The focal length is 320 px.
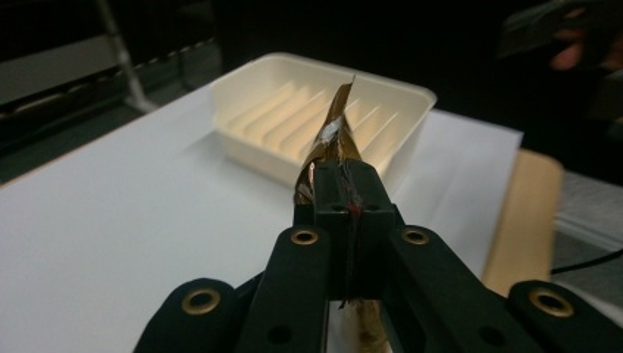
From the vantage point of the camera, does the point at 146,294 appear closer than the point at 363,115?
Yes

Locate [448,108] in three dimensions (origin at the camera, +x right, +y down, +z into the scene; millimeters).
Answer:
(445, -223, 1031)

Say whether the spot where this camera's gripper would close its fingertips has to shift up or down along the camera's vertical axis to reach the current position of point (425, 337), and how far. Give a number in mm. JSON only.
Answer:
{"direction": "down", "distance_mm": 24}

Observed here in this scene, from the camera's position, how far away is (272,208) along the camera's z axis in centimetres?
35.1

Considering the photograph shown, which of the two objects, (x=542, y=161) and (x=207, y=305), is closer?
(x=207, y=305)

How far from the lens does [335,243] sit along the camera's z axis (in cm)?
8.2

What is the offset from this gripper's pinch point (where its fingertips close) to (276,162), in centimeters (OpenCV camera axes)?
(-4.7, -2.3, 23.4)

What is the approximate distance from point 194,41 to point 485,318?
292.0 cm

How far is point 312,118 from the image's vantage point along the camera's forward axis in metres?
0.372

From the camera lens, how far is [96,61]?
1.579 m

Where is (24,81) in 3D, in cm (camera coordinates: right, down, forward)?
(-127.1, -42.1, 140.1)

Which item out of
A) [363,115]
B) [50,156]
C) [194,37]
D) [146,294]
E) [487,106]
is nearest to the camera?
[146,294]

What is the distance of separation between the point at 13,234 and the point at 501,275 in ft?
1.610

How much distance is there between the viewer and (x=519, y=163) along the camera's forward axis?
1.433ft

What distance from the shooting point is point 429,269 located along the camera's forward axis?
62mm

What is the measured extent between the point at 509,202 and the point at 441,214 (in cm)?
10.6

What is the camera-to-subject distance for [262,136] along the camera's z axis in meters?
0.362

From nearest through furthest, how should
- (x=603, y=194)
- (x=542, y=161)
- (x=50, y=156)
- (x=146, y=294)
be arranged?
(x=146, y=294) < (x=542, y=161) < (x=603, y=194) < (x=50, y=156)

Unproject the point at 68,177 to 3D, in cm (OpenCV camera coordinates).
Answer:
(-30.1, 0.1, 39.1)

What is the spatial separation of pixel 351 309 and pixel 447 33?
3.231ft

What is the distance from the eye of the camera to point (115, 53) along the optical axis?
162.7 cm

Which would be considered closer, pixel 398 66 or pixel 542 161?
pixel 542 161

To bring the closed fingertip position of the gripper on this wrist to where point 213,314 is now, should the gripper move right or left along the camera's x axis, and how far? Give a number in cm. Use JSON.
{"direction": "left", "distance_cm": 2.6}

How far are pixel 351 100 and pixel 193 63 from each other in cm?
231.2

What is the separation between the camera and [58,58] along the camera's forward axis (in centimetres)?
145.6

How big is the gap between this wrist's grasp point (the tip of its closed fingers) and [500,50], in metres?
0.174

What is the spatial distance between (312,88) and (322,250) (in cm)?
38.8
